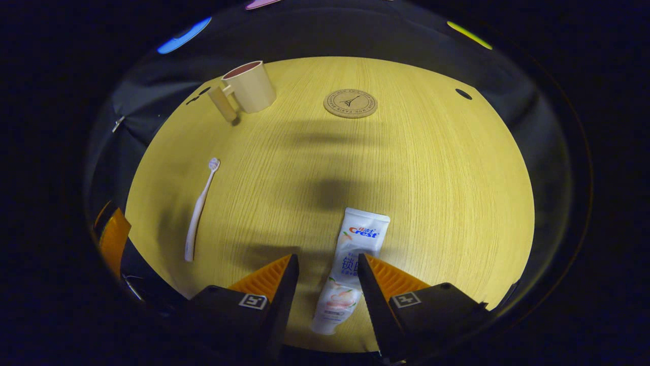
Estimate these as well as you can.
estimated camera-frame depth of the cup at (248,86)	201 mm
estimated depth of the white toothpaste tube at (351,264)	143 mm
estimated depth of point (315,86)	272 mm
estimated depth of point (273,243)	165 mm
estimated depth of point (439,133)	203 mm
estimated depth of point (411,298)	61 mm
